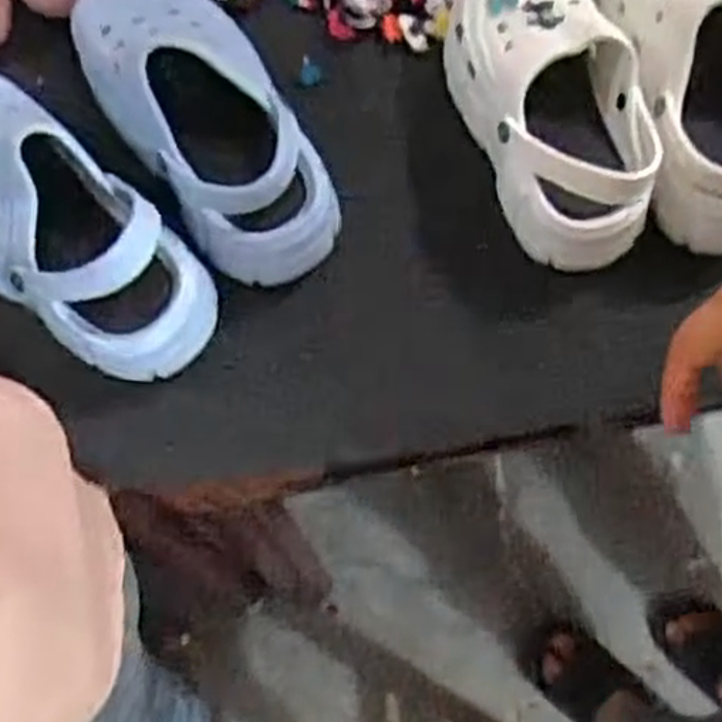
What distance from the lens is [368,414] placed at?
71.7 cm

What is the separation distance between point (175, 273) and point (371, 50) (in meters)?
0.258

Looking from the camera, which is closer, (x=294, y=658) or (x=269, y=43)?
(x=269, y=43)

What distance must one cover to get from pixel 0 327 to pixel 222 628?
691 millimetres

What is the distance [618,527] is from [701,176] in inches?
32.58

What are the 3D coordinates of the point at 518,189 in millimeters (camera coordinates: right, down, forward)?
(107, -116, 666)

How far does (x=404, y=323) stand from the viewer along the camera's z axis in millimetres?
714

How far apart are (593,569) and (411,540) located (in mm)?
255

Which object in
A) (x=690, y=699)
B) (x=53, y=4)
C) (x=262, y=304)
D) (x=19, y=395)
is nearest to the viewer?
(x=19, y=395)

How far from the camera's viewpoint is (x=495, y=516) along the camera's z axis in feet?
4.468

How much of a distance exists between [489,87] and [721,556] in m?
0.922

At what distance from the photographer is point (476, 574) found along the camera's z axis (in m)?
1.353

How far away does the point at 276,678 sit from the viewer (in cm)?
133.8

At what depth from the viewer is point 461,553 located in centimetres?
135.8

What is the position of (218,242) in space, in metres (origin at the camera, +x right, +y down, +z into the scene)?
(-0.092, -0.078, 0.669)

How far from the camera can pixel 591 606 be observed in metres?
1.353

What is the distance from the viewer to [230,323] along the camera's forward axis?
0.692m

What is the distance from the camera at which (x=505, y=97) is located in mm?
664

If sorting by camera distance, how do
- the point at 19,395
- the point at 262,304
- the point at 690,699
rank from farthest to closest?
1. the point at 690,699
2. the point at 262,304
3. the point at 19,395

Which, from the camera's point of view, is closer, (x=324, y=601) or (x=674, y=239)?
(x=674, y=239)

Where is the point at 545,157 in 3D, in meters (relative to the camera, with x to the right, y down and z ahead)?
(0.119, -0.132, 0.633)

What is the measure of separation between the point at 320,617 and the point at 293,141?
2.818 ft

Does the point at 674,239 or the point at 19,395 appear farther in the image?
the point at 674,239
